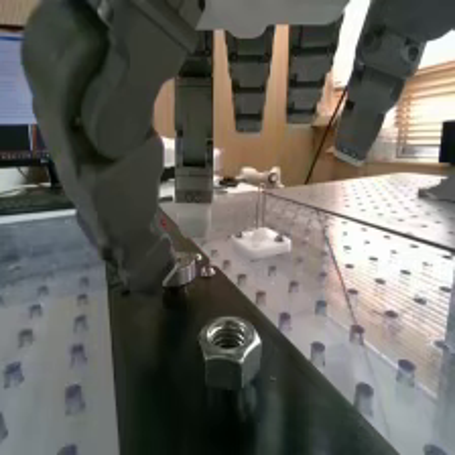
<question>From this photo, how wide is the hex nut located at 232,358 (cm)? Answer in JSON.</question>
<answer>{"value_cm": 1.8}</answer>
